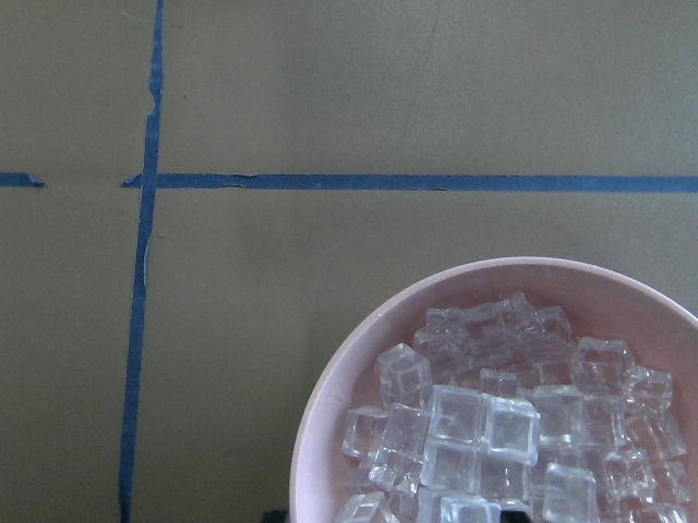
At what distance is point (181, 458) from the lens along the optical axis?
318 millimetres

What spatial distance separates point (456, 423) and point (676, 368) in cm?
10.6

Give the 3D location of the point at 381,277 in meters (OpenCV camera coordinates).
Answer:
(0.019, 0.011, 0.317)

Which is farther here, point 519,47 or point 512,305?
point 519,47

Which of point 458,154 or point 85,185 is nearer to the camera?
point 458,154

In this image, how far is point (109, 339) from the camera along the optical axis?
0.33 metres

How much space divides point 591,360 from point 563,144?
0.14 meters

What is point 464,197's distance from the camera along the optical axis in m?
0.32

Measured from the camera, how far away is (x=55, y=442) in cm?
32.7

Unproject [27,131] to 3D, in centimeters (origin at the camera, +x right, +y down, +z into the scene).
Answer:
(-22.4, -8.9, 34.9)

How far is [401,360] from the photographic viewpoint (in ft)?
0.89

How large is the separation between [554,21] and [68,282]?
0.36 metres

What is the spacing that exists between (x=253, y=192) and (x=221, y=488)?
18.9 cm

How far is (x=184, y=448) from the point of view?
31.9 centimetres

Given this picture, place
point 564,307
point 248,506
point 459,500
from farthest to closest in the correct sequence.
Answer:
point 248,506, point 564,307, point 459,500

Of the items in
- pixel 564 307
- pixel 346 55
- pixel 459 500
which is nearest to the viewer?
pixel 459 500

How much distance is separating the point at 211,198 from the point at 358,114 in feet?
0.36

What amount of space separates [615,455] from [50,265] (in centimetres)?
35.6

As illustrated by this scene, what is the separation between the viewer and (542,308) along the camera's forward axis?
264 mm

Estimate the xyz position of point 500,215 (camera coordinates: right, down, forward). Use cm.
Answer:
(9.3, -2.8, 31.4)

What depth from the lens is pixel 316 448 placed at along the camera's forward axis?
0.783 feet

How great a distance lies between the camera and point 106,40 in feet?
1.15

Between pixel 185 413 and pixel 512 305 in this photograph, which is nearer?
pixel 512 305
